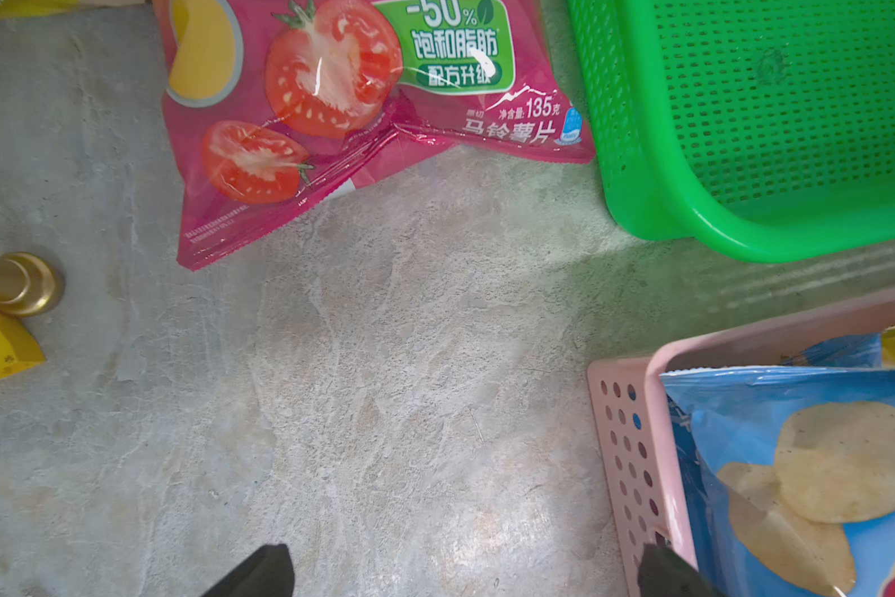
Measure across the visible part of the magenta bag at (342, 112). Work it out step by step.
Actual span ≈ 16.4 cm
Opposite edges: (168, 130), (559, 90)
Apparent span = √((559 − 168)² + (130 − 90)²) = 393 px
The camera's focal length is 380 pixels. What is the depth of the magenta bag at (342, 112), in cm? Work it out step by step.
Depth = focal length × actual span / apparent span = 380 × 16.4 / 393 = 15.9 cm
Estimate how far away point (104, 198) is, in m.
0.206
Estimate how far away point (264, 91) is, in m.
0.145
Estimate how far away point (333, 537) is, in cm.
22.2
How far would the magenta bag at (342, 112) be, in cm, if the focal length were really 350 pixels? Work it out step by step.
Depth = focal length × actual span / apparent span = 350 × 16.4 / 393 = 14.6 cm
